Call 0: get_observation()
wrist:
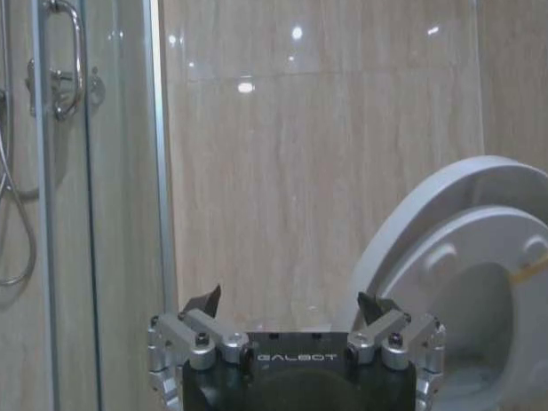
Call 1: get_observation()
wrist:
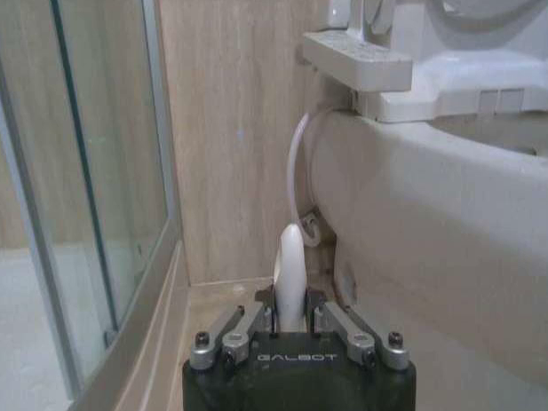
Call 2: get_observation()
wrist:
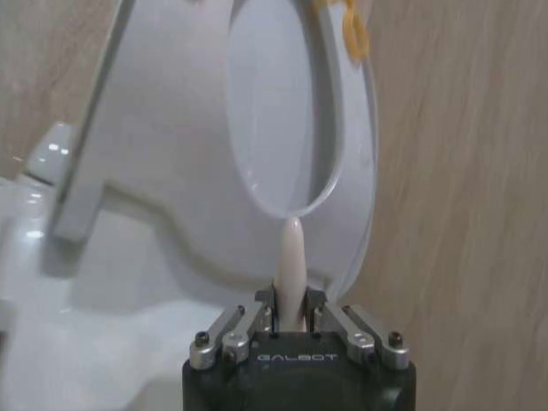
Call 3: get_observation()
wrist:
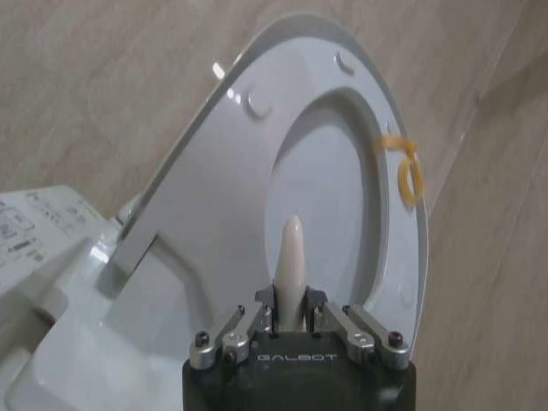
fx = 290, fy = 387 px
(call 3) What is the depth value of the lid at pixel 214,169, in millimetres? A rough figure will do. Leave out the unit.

320

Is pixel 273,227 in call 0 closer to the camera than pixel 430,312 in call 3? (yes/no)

no

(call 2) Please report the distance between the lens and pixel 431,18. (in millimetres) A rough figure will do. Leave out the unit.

809

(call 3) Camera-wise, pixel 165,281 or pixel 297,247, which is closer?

pixel 297,247

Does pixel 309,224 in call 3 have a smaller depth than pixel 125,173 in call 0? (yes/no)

yes

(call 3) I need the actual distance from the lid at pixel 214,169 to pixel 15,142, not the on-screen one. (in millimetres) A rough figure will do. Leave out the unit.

390

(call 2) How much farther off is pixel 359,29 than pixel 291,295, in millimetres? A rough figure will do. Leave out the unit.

310

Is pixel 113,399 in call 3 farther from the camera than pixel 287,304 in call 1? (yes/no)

yes

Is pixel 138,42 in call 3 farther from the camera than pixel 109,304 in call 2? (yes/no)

yes

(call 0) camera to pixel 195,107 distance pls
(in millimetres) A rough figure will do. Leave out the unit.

930

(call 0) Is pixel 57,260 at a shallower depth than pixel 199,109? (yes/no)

yes

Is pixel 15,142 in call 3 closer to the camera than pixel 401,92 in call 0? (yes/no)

yes

